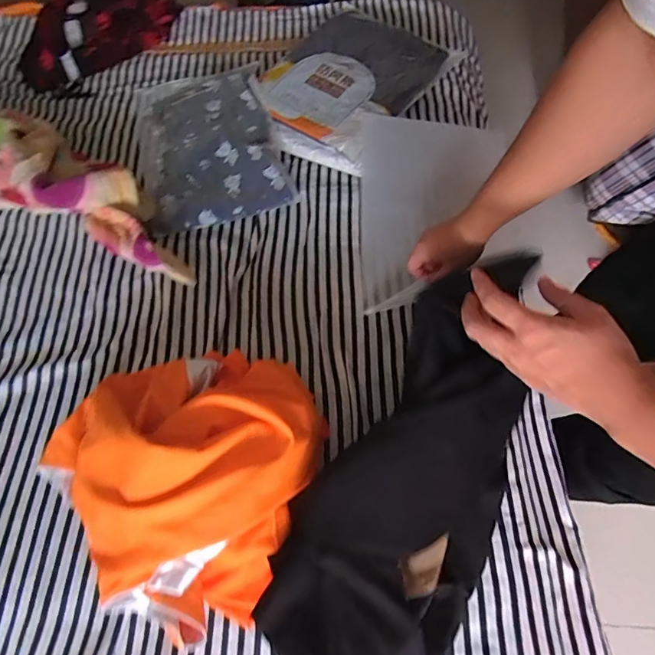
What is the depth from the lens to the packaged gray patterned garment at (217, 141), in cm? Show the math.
Edge pixels: (138, 171), (275, 141)
Physical span parallel to the image plane ≈ 26.9 cm
Span in pixels = √((275 - 138)² + (171 - 141)²) = 140 px
Focal length ≈ 440 px
Distance from the camera = focal length · physical span / span in pixels = 440 · 26.9 / 140 = 84.5 cm
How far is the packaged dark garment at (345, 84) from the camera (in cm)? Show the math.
Edge pixels: (394, 27), (286, 153)
Physical span parallel to the image plane ≈ 33.7 cm
Span in pixels = √((394 - 286)² + (153 - 27)²) = 166 px
Distance from the camera = focal length · physical span / span in pixels = 440 · 33.7 / 166 = 89.3 cm
